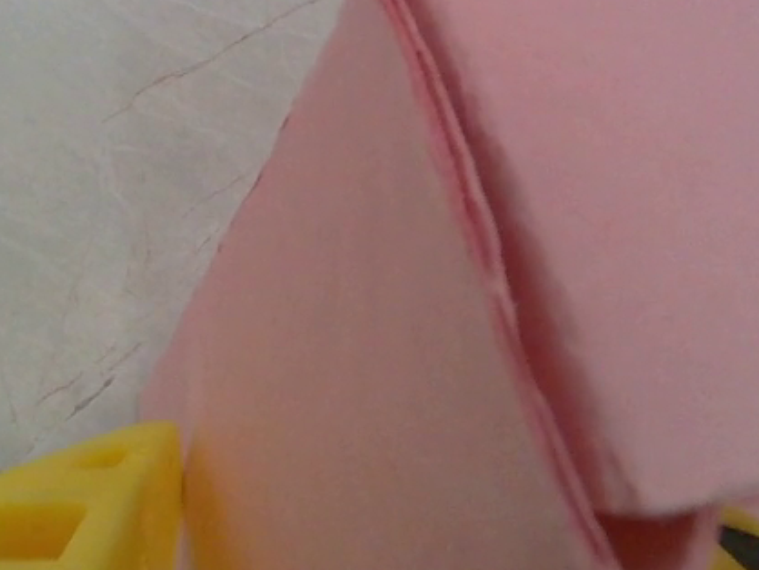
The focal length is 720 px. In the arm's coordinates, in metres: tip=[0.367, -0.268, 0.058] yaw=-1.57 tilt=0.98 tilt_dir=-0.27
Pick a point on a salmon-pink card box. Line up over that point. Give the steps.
Salmon-pink card box: pixel (354, 351)
Where the gripper would land: (295, 459)
Offset right in the picture: about -0.011 m, ignoring height (the point only appears right of the landing spot because of the viewpoint)
Offset up in the picture: about 0.004 m
Picture right, in the arm's axes = (cos(yaw), sin(yaw)) = (cos(-1.57), sin(-1.57)) = (0.001, -1.000)
Picture up, in the arm's axes = (-sin(yaw), cos(yaw)) = (1.000, 0.001)
Move = offset right * picture right + offset up * picture up = -0.011 * (0.001, -1.000) + 0.004 * (1.000, 0.001) = (0.004, 0.011) m
Target = tip + move = (0.367, -0.268) + (0.004, 0.011) = (0.371, -0.257) m
Length of the move = sqrt(0.004^2 + 0.011^2) = 0.012 m
Lined up before the move (within 0.02 m)? 0.012 < 0.02, so yes
